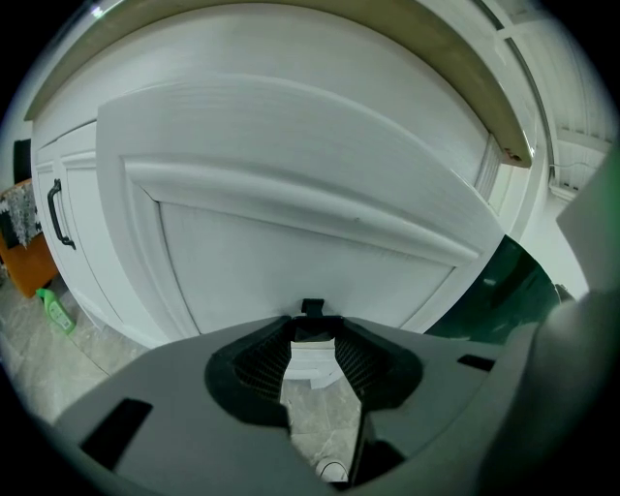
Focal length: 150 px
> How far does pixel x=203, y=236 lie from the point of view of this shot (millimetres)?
96 mm.
